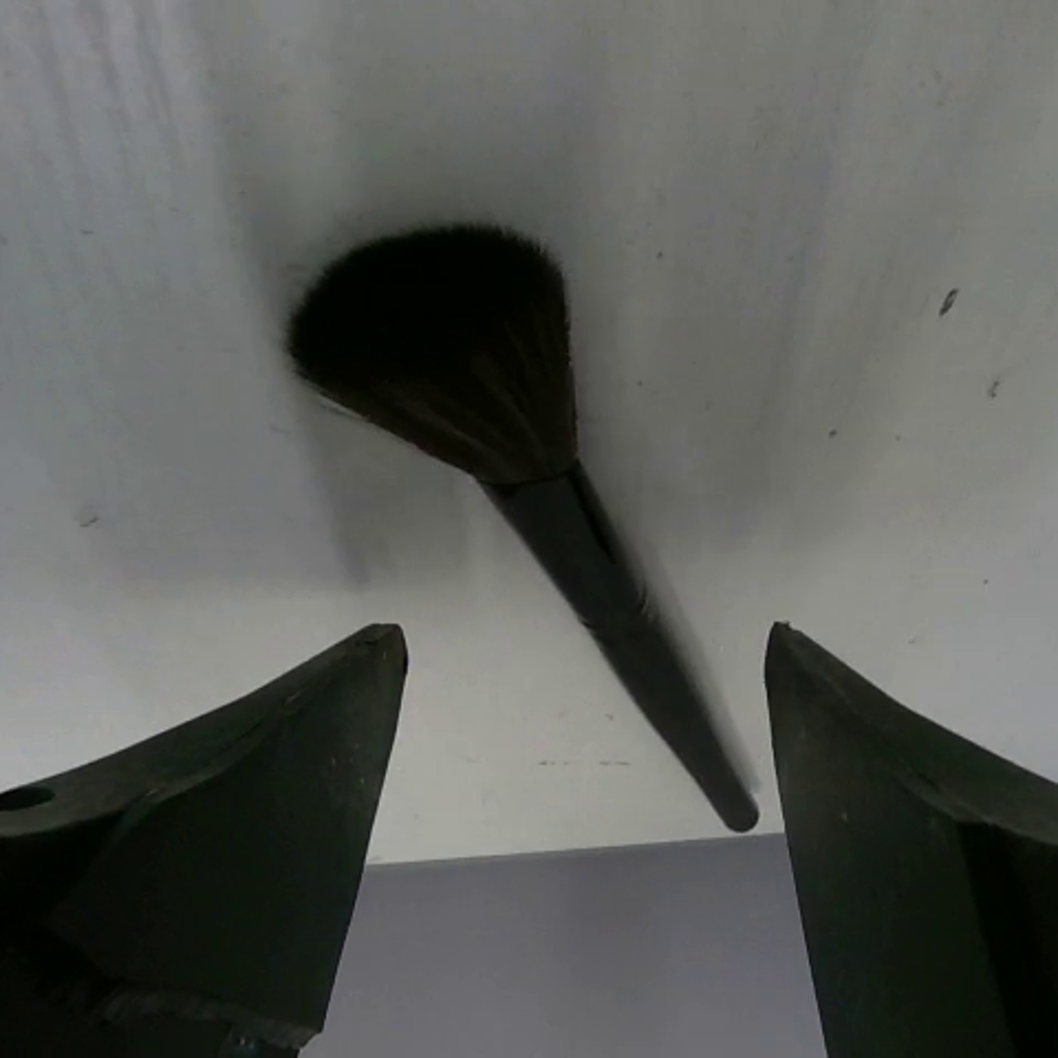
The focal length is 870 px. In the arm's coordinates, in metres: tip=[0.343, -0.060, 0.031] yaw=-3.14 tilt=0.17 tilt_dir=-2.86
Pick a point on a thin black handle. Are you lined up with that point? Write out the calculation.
Thin black handle: at (556, 512)
Spot straight below the gripper: (574, 595)
Gap right in the image ≈ -0.002 m
Gap up in the image ≈ 0.022 m
Image right, in the arm's axes = (cos(yaw), sin(yaw)) = (cos(-3.14), sin(-3.14)) = (-1.000, -0.002)
Image up, in the arm's axes = (-sin(yaw), cos(yaw)) = (0.002, -1.000)
Move = gap right · image right + gap up · image up = -0.002 · (-1.000, -0.002) + 0.022 · (0.002, -1.000) = (0.002, -0.022) m
Target = tip + move = (0.343, -0.060) + (0.002, -0.022) = (0.345, -0.082) m
Distance to move = √(0.002² + (-0.022)²) = 0.022 m
Lined up (within 0.02 m)? 0.022 ≥ 0.02, so no
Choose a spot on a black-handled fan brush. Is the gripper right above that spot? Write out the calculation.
Black-handled fan brush: at (433, 331)
Spot straight below the gripper: (574, 595)
Gap right in the image ≈ -0.017 m
Gap up in the image ≈ 0.056 m
Image right, in the arm's axes = (cos(yaw), sin(yaw)) = (cos(-3.14), sin(-3.14)) = (-1.000, -0.002)
Image up, in the arm's axes = (-sin(yaw), cos(yaw)) = (0.002, -1.000)
Move = gap right · image right + gap up · image up = -0.017 · (-1.000, -0.002) + 0.056 · (0.002, -1.000) = (0.017, -0.056) m
Target = tip + move = (0.343, -0.060) + (0.017, -0.056) = (0.360, -0.116) m
Distance to move = √(0.017² + (-0.056)²) = 0.059 m
Lined up (within 0.02 m)? 0.059 ≥ 0.02, so no
